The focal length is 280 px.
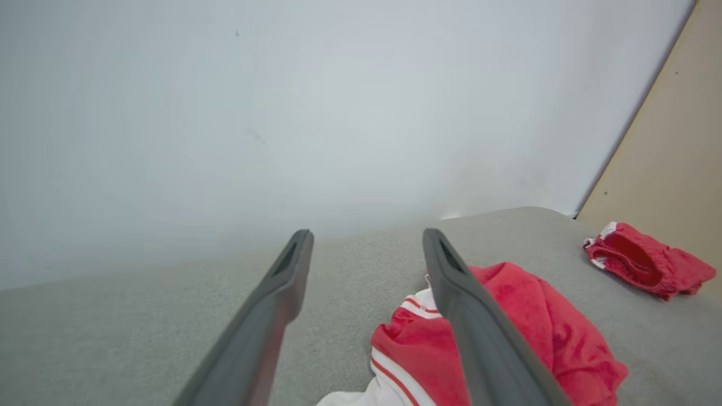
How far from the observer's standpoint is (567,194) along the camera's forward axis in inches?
46.22

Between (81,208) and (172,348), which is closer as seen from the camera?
(172,348)

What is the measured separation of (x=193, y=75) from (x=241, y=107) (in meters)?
0.085

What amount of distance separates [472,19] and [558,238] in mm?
504

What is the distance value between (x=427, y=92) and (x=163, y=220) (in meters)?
0.621

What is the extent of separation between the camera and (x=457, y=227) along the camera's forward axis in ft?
1.642

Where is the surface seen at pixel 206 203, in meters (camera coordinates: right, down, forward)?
(-0.306, -0.022, 0.544)

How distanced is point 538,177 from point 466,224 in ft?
2.245

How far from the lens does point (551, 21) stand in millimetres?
698

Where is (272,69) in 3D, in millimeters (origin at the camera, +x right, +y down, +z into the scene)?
(-157, -258, 483)

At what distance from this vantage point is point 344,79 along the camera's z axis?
54.5 cm

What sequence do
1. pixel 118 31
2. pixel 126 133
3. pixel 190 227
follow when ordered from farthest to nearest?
pixel 190 227, pixel 126 133, pixel 118 31

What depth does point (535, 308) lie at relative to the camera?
21.1cm

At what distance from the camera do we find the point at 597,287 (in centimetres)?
38.4

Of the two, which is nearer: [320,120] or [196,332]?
[196,332]

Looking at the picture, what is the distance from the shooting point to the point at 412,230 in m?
0.473

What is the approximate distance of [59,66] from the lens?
36.2 centimetres

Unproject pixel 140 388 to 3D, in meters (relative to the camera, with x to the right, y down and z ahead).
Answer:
(-0.165, 0.130, 0.197)

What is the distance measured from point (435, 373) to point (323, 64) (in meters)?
0.525

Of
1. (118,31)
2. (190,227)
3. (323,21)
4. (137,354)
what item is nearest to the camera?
(137,354)

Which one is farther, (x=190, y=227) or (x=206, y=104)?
(x=190, y=227)

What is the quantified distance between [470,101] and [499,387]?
2.520 ft

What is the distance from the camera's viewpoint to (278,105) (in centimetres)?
51.6
